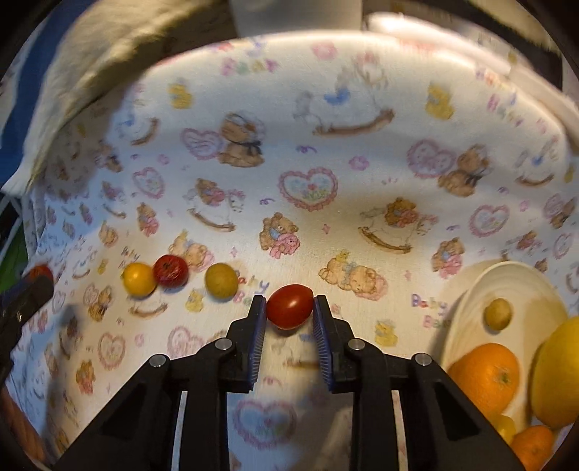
**depth check: the spot at column 306, row 66 vs the white plate at pixel column 470, row 308, which is farther**
the white plate at pixel column 470, row 308

**Which is at less depth: the red cherry tomato at pixel column 290, row 306 or the spot at column 200, row 257?**
the red cherry tomato at pixel column 290, row 306

**Say which is more distant from the camera: the spot at column 193, row 348 or the spot at column 448, row 84.**
the spot at column 193, row 348

**Calculate the distance from the white plate at pixel column 470, row 308 to the red cherry tomato at pixel column 290, row 306. (Unit: inches)**
~4.9 inches

**What is the distance between the camera and the spot at column 346, row 125? (Unit: inches)**
~3.7 inches

**Please verify whether the lens is less than 2.3 inches from the spot at column 219, row 292.**
no

